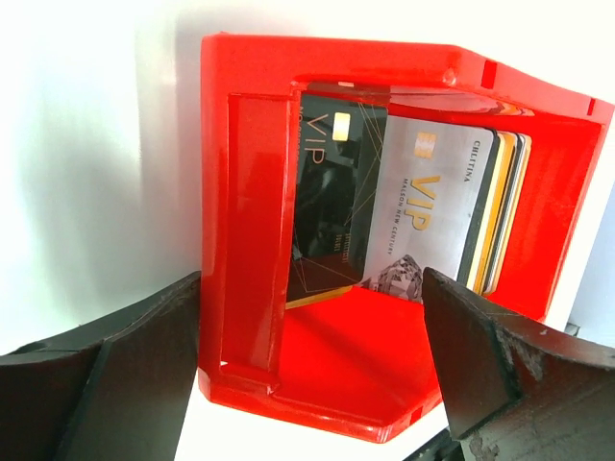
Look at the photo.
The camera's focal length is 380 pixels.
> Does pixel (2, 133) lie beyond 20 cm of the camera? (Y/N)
N.
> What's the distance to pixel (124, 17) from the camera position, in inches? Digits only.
4.3
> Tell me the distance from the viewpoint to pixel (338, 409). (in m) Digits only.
0.121
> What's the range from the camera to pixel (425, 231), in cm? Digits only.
18.3
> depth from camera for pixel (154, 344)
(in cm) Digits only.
9.8
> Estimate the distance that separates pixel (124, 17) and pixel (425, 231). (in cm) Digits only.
14.7
